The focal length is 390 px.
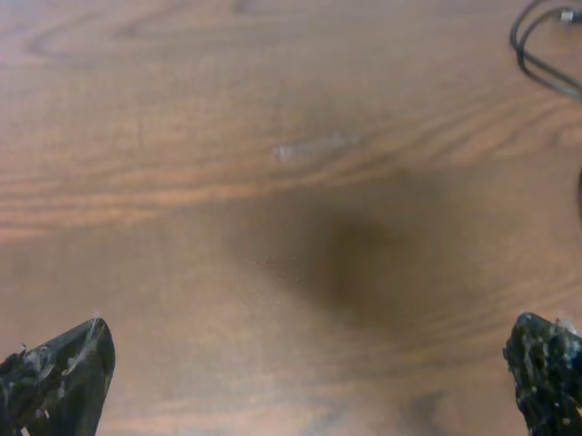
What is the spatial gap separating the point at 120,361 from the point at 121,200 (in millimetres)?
141

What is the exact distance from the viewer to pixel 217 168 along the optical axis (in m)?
0.370

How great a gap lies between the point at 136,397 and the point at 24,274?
0.147 m

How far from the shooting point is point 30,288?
0.330 meters

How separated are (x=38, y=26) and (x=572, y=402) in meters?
0.593

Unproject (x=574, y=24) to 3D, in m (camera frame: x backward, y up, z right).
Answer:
(-0.424, 0.216, 0.316)

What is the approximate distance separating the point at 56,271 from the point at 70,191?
77 mm

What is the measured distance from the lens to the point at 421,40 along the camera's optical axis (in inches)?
16.77

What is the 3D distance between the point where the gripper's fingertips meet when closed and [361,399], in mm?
212

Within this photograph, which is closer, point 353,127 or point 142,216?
point 142,216

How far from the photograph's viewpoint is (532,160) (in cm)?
35.3

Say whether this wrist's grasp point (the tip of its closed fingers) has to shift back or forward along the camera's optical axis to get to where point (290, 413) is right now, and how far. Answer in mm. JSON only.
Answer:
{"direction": "forward", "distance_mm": 183}

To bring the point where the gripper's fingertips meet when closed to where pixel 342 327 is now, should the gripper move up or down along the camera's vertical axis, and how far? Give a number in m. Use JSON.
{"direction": "down", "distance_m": 0.050}

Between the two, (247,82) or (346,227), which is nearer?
(346,227)

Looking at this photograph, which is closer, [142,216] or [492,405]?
[492,405]

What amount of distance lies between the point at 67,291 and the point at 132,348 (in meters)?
0.078

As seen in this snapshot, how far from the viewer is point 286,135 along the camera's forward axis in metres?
0.381

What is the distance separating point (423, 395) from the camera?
0.277 m

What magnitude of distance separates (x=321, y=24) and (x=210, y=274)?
309 mm

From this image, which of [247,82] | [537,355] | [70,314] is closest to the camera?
[537,355]

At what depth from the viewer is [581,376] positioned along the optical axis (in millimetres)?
69

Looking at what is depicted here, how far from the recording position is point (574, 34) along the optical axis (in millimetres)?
417

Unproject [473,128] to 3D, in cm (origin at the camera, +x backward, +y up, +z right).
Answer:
(-37.2, 8.6, 17.6)

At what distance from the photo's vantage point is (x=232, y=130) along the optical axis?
1.274 ft

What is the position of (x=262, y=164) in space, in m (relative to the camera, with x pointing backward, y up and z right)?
(-0.369, 0.050, -0.026)

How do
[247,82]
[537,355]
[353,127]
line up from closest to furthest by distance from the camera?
[537,355], [353,127], [247,82]

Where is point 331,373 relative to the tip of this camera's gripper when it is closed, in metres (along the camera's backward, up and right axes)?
(-0.192, -0.080, 0.027)
